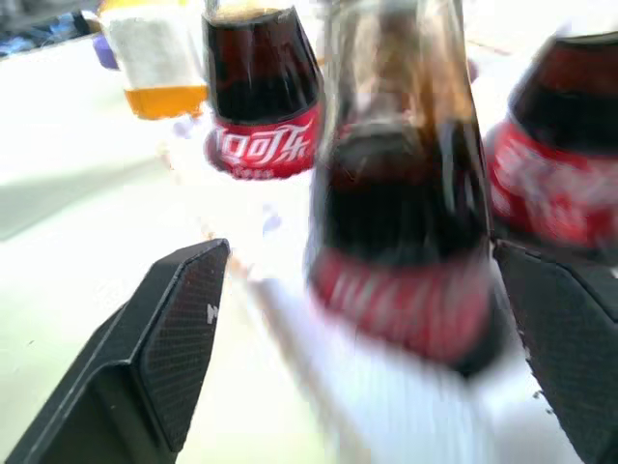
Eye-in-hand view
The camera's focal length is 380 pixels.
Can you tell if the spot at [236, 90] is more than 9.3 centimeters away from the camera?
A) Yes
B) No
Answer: A
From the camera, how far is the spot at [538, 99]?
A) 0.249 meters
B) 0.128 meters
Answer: B
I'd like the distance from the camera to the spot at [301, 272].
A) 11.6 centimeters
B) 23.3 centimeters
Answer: A
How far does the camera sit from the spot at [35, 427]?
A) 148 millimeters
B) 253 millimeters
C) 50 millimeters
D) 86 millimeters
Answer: C
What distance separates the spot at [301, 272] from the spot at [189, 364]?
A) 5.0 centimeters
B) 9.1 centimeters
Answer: A
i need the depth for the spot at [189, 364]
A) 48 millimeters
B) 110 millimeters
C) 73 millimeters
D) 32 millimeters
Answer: C
